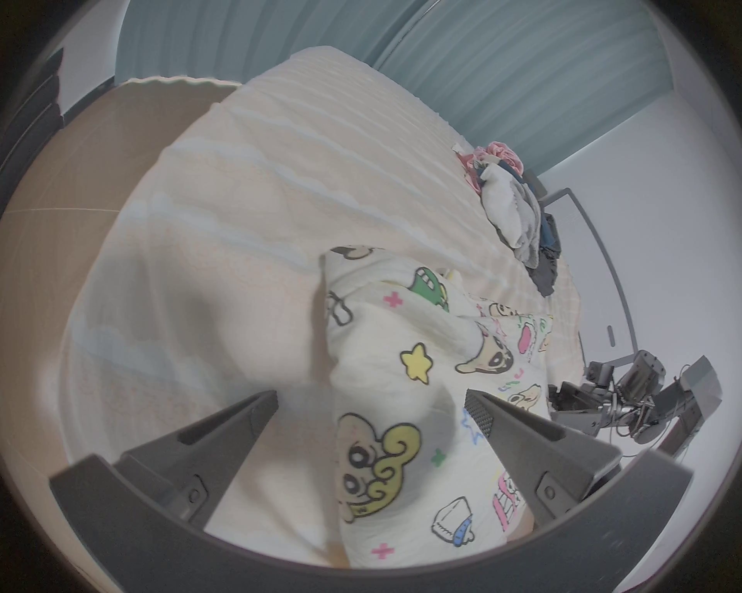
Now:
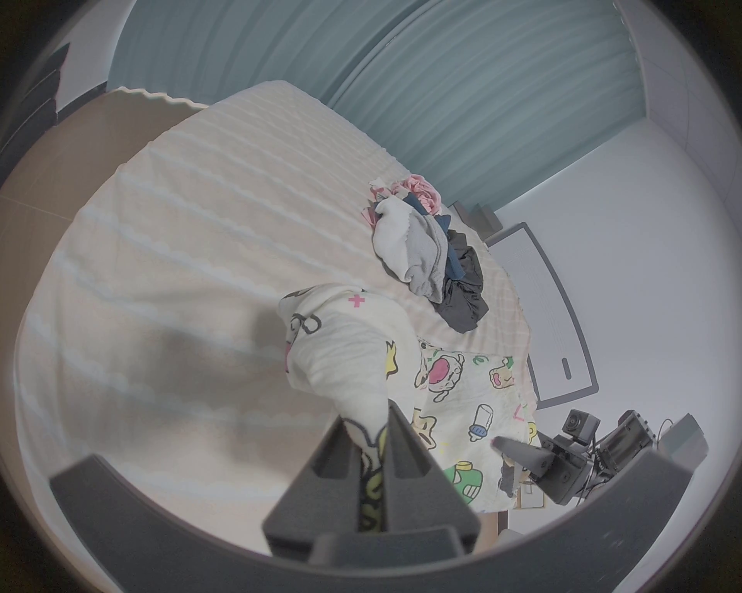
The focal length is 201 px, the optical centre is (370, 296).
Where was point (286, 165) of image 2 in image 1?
[399, 126]
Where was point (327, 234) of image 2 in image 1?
[461, 199]
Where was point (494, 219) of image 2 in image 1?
[538, 184]
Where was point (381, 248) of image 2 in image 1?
[495, 215]
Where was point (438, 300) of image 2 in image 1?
[534, 265]
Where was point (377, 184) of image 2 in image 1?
[460, 150]
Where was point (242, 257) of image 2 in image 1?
[427, 218]
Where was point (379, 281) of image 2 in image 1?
[501, 247]
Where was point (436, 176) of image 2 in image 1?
[481, 140]
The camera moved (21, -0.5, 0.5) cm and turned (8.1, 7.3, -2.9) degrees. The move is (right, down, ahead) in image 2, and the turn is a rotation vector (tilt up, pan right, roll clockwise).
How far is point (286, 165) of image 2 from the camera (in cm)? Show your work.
In image 1: (399, 126)
Lens distortion: too large to triangulate
Depth ≈ 36.8 cm
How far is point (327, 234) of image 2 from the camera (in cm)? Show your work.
In image 1: (461, 199)
Lens distortion: too large to triangulate
Depth ≈ 36.0 cm
